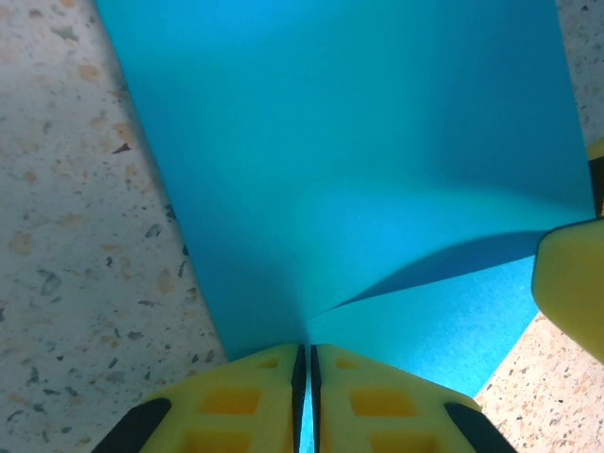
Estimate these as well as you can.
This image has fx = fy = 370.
Estimate the distance between the camera and the spot at (181, 259). Reply in plain English. Answer: Around 78 mm.
How big is the depth gap between the spot at (503, 213) and the spot at (262, 405)? Reply in plain English. Answer: Around 45 mm, I think.
Estimate how far from the lens the spot at (47, 304) is. Reply in plain English. Answer: Close to 71 mm.
Looking at this photo, what's the depth of the spot at (326, 143)? Reply in plain English. Answer: Maybe 84 mm.
